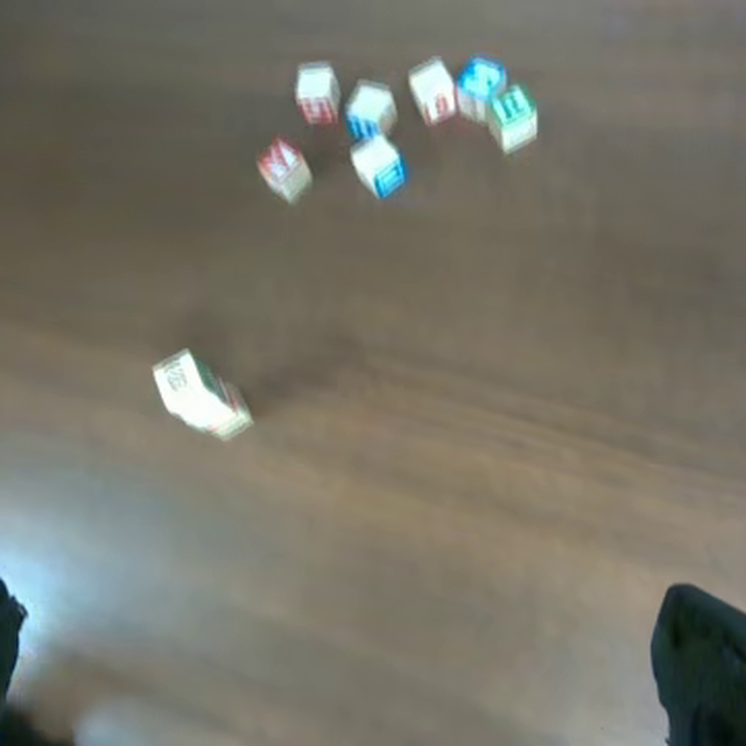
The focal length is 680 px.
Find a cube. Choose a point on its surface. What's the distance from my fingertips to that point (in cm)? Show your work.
Where the fingertips would meet: pixel (330, 617), depth ≈ 9.5 cm
Cube: pixel (382, 168), depth ≈ 54.6 cm
Forward = object depth - fingertip depth = 54.6 - 9.5 = 45.1 cm
Right of the fingertips ≈ 4.1 cm
Down from the fingertips ≈ -19.9 cm
Total distance = √(forward² + right² + down²) = √(45.1² + 4.1² + (-19.9)²) = 49.5 cm
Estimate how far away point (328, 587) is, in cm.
48.9
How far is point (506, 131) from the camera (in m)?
0.539
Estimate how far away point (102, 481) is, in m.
0.562
